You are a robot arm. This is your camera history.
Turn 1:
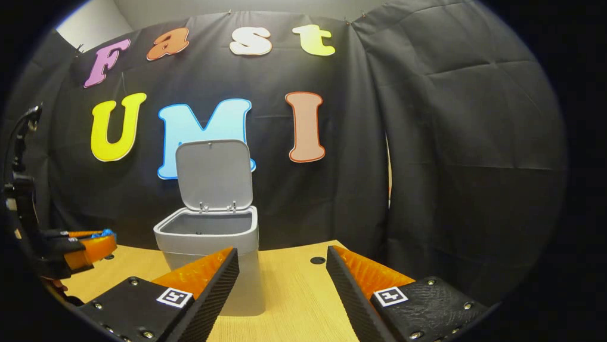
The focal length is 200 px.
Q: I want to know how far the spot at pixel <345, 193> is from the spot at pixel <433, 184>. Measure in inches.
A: around 14.5 inches
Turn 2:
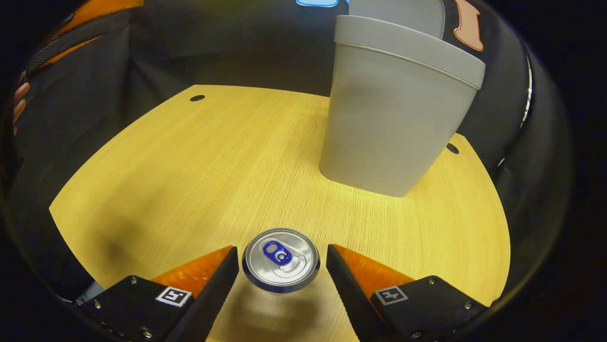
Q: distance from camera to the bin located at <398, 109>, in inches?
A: around 8.1 inches
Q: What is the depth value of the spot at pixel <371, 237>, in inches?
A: around 10.0 inches
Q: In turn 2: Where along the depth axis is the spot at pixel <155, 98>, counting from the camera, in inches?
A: around 21.2 inches
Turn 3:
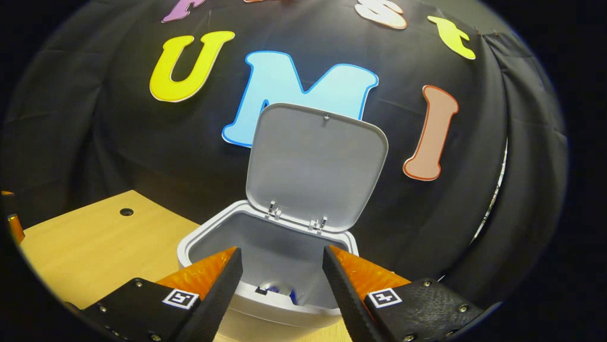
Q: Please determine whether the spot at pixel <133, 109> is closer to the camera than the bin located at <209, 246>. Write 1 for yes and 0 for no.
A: 0
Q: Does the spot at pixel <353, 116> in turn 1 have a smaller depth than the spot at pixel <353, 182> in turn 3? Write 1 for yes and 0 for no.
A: 0
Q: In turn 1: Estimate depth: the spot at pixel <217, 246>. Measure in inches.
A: around 10.4 inches
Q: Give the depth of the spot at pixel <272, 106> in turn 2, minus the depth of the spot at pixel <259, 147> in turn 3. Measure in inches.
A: 9.2 inches
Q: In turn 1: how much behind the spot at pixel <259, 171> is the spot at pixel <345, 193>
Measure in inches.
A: around 5.6 inches
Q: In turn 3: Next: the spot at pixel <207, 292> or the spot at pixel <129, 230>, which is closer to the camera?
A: the spot at pixel <207, 292>
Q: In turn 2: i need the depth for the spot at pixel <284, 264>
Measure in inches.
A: around 5.2 inches
